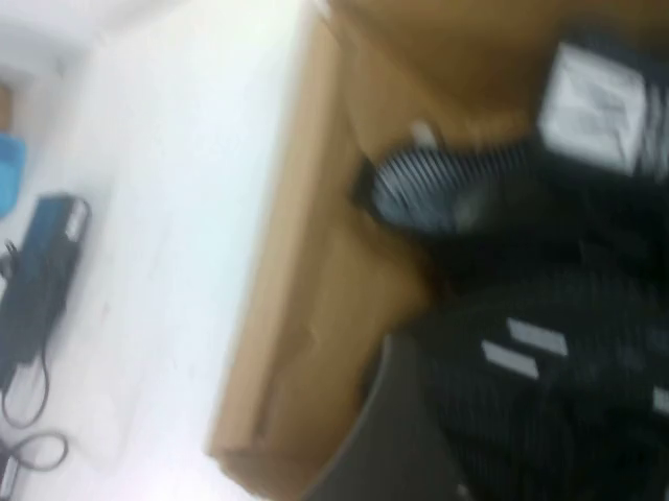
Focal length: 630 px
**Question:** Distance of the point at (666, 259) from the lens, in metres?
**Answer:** Around 0.208 m

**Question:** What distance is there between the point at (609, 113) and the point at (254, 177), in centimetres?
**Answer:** Around 38.3 cm

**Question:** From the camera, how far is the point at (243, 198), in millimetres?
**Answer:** Around 552 mm

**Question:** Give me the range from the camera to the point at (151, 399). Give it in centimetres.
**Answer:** Around 55.3 cm

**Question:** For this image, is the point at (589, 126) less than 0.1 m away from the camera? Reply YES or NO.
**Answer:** NO

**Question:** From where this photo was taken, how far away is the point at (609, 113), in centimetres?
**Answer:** Around 19.8 cm

